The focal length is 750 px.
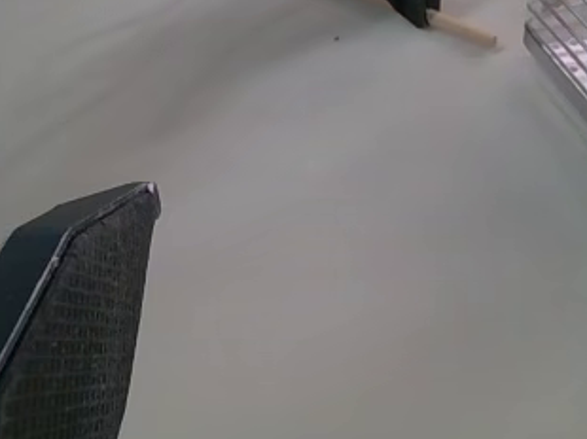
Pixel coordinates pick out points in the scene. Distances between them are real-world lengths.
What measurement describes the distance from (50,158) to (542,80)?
247mm

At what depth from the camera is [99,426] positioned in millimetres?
80

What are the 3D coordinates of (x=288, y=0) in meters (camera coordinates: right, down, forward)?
(-0.003, -0.129, 0.431)

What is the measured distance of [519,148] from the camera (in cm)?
33.3

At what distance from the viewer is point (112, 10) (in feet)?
1.480

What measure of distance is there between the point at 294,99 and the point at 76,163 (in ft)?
0.370

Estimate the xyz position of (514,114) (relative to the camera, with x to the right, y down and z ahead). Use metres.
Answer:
(0.104, -0.050, 0.347)

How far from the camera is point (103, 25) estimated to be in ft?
1.451

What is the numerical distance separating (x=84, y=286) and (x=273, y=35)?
0.354m

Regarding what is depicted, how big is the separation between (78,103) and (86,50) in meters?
0.047

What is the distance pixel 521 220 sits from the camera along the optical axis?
30.7 centimetres

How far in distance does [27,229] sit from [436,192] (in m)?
0.261

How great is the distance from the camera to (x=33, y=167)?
1.220 ft

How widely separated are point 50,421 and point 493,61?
0.343 m

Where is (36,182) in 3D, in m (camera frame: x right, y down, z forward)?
(-0.125, -0.018, 0.364)

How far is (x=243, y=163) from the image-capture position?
1.153 ft

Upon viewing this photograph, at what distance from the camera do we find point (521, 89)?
35.6cm

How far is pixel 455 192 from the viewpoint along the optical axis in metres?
0.322
